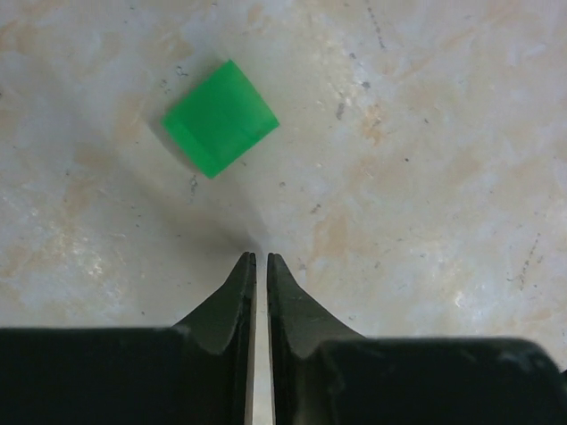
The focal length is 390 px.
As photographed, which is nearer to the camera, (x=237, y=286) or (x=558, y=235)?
(x=237, y=286)

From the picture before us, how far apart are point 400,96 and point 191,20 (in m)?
0.081

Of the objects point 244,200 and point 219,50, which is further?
point 244,200

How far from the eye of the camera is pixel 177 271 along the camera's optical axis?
0.151m

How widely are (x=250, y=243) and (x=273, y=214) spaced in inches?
0.59

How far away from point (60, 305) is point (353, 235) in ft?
0.397

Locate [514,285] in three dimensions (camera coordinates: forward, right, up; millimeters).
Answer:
(205, 119, -38)

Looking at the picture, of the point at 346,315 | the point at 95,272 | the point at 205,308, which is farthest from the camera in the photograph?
the point at 346,315

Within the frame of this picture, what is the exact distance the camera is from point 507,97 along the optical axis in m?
0.162

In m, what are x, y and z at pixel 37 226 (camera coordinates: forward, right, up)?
(0.131, -0.087, -0.005)

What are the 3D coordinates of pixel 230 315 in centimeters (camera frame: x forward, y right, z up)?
(8.6, -1.2, -2.3)

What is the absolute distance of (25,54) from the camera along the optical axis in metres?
0.112

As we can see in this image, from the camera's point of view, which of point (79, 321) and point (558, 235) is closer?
point (79, 321)

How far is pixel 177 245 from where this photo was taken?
14.7cm

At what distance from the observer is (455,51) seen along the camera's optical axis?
0.149m

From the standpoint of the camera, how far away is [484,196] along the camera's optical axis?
178 mm

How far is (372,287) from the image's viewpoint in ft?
0.591

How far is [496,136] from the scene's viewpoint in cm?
16.8

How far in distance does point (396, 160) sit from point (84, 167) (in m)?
0.118

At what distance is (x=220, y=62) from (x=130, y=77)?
3.0 centimetres

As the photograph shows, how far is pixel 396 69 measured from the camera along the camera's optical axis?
0.145m

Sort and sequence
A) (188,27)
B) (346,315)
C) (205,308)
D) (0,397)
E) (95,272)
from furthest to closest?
(346,315), (95,272), (188,27), (205,308), (0,397)

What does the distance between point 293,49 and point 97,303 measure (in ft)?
0.394
